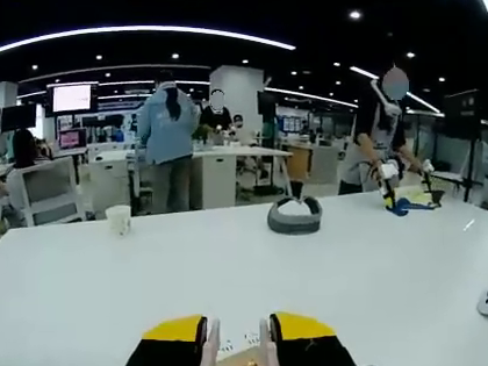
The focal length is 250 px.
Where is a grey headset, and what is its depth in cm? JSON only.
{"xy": [295, 221], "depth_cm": 69.8}
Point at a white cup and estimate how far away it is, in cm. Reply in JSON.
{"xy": [119, 219], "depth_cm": 62.1}
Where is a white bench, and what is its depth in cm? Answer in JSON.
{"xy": [201, 275], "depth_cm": 49.6}
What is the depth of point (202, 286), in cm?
45.8
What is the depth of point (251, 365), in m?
0.261
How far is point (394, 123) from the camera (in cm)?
117.8
